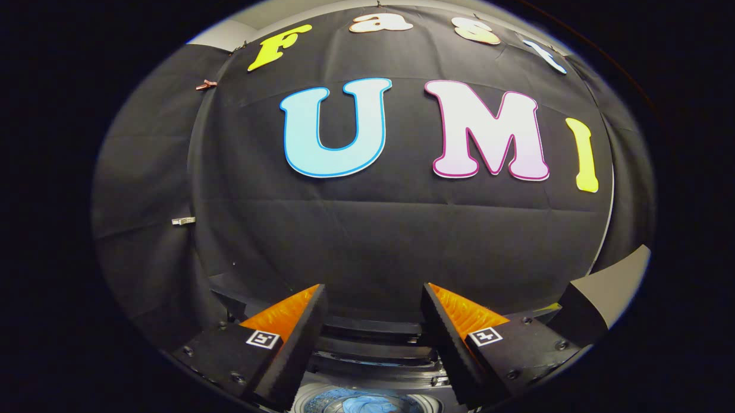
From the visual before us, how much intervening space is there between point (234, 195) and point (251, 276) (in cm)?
36.7

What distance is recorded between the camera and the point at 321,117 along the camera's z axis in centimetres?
48.6

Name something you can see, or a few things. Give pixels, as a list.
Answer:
- white washing machine (323,403)

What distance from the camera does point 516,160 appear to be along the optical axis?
391mm

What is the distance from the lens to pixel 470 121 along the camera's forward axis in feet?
1.332

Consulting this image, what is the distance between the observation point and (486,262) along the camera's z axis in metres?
0.450

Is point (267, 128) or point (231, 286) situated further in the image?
point (231, 286)

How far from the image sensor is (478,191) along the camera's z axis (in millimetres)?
432

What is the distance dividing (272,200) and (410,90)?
21.38 inches

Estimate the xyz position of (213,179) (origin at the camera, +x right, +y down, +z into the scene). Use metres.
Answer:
(-0.626, -0.134, 0.603)

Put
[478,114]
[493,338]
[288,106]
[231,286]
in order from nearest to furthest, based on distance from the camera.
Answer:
[493,338]
[478,114]
[288,106]
[231,286]

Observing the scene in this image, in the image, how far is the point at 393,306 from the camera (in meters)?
0.533

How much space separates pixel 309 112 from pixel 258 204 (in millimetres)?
366

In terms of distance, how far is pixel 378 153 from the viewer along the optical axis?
47.2 cm

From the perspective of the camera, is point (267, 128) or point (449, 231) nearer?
point (449, 231)

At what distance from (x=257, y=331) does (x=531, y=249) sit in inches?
25.18

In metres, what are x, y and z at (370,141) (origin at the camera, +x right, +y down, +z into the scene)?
(0.005, -0.191, 0.471)

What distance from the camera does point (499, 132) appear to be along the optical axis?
1.281 ft
